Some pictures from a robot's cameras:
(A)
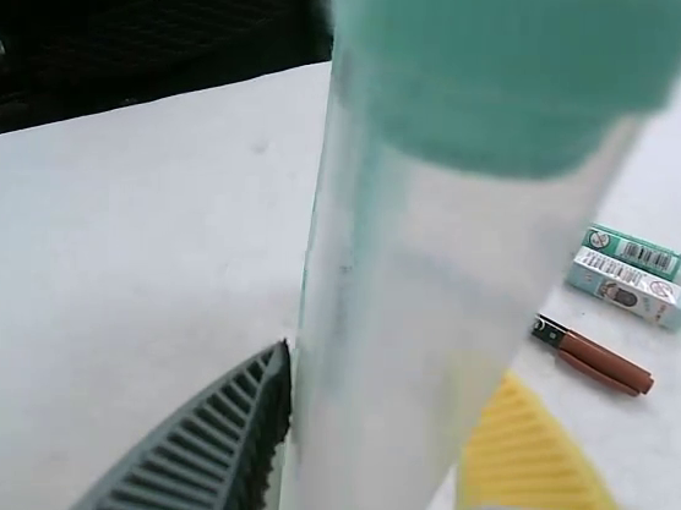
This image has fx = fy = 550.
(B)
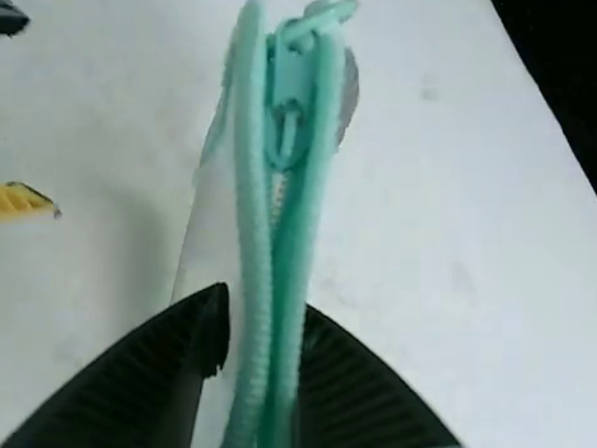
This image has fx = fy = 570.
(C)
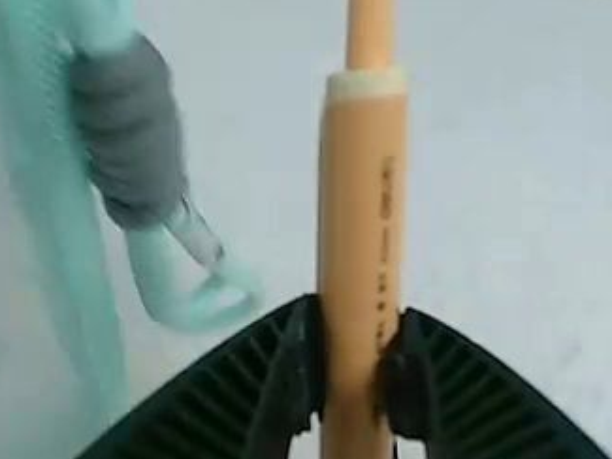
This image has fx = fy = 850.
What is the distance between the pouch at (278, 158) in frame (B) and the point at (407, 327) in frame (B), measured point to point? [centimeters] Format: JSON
{"estimate_cm": 28.8}
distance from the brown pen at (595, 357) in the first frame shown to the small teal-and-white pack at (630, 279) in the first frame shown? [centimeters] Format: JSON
{"estimate_cm": 5.3}
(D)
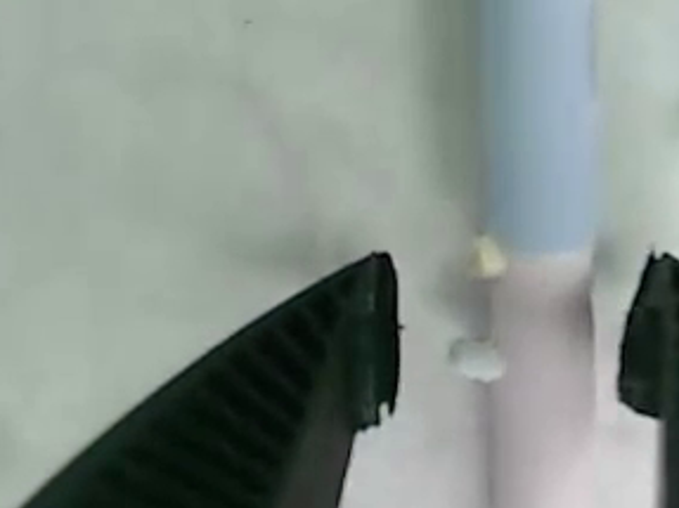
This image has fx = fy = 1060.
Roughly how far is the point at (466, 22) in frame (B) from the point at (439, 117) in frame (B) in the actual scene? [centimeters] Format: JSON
{"estimate_cm": 8.5}
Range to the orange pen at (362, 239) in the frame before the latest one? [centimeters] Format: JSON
{"estimate_cm": 12.8}
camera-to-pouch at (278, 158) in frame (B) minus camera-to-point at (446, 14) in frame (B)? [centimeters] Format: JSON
{"estimate_cm": -31.5}
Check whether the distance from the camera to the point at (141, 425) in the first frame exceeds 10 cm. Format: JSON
{"estimate": true}
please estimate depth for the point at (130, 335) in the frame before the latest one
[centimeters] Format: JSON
{"estimate_cm": 30.9}
